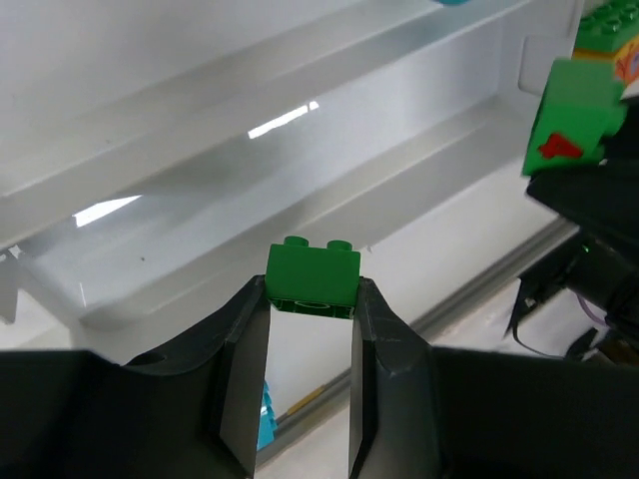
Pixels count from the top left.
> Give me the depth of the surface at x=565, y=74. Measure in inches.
Roughly 5.3in from the viewpoint.
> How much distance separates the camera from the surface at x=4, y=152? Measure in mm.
It's about 126mm away.
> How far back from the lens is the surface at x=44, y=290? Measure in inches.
Roughly 6.1in from the viewpoint.
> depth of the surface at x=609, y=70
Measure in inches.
About 5.2in from the camera.
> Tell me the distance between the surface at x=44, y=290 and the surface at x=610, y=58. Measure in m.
About 0.334m.
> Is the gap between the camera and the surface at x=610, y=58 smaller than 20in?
yes
